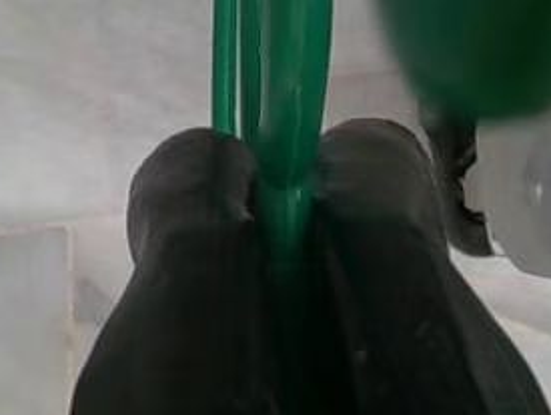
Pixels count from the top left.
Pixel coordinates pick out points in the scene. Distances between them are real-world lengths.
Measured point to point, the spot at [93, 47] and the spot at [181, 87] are 0.076 m apart.
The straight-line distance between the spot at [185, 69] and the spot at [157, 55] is 0.024 m.
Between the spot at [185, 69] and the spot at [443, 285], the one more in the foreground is the spot at [443, 285].
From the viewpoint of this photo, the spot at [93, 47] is 0.615 m away.
